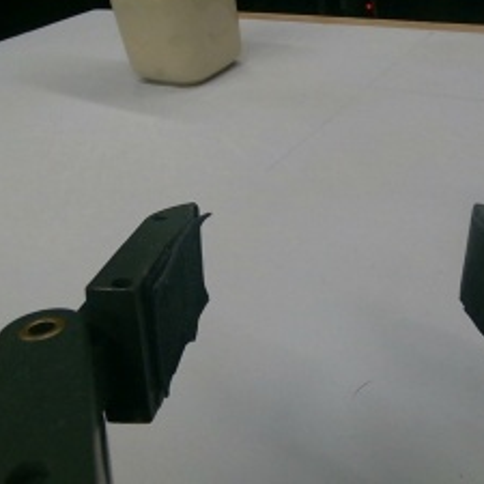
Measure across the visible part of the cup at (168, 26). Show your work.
Real size ~ 9.5 cm
Edge pixels: (119, 26), (237, 26)
Size in the image = 237 - 119 = 118 px
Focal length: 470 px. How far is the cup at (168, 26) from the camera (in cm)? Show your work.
Distance from the camera = focal length * real size / size in the image = 470 * 9.5 / 118 = 37.8 cm
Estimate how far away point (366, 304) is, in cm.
17.8
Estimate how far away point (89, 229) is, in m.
0.236
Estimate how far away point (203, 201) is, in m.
0.246
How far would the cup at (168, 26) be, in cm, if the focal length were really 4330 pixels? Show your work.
Distance from the camera = focal length * real size / size in the image = 4330 * 9.5 / 118 = 348.6 cm
